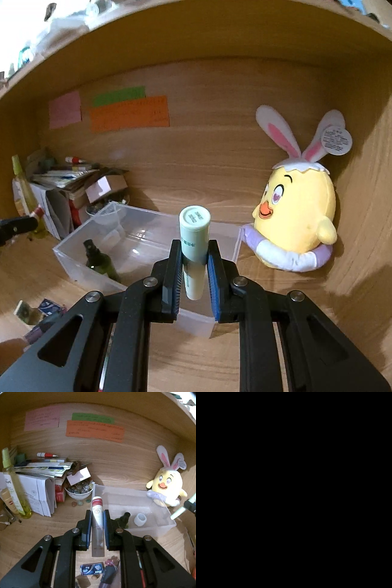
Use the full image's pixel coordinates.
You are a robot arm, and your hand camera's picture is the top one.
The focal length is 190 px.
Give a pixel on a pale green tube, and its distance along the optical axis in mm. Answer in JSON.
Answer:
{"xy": [194, 241], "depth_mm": 93}

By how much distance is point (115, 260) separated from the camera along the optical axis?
0.31 m

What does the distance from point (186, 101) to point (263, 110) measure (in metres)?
0.14

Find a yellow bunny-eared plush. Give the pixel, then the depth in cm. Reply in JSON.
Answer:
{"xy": [298, 223], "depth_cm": 21.6}

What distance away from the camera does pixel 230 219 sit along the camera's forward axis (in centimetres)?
40.9

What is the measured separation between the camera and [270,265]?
0.22 metres

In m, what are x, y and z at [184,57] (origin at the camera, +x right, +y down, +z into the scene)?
(-0.019, -0.243, 0.262)

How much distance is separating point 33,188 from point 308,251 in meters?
0.54

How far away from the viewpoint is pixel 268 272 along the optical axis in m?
0.28

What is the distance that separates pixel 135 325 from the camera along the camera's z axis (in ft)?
0.15

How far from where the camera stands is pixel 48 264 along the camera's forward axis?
27.4 cm

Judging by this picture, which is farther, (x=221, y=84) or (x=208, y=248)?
(x=221, y=84)

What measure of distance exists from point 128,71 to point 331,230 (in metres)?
0.43

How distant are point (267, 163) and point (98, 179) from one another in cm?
34.8

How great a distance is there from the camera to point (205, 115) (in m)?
0.33

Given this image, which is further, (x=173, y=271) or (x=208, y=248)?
(x=208, y=248)

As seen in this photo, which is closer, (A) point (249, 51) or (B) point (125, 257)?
(A) point (249, 51)

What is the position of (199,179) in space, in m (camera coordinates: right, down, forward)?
(0.007, -0.034, 0.385)

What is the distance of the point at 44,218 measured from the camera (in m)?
0.33
